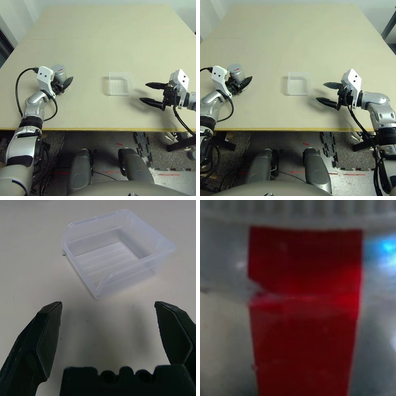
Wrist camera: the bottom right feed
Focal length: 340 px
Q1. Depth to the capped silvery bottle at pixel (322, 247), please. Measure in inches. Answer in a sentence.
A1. The capped silvery bottle at pixel (322, 247) sits 2.0in from the camera.

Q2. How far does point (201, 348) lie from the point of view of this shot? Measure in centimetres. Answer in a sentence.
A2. From the lens, point (201, 348) is about 6.4cm away.

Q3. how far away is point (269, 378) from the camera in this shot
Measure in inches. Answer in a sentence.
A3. Point (269, 378) is at a depth of 2.4in.

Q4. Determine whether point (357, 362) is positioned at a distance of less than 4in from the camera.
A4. Yes

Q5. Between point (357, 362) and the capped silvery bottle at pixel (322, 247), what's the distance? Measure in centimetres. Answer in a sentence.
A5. In the real scene, point (357, 362) and the capped silvery bottle at pixel (322, 247) are separated by 2.1cm, point to point.

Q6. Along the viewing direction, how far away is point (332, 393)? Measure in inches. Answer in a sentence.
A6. Relative to the camera, point (332, 393) sits at a depth of 2.5in.

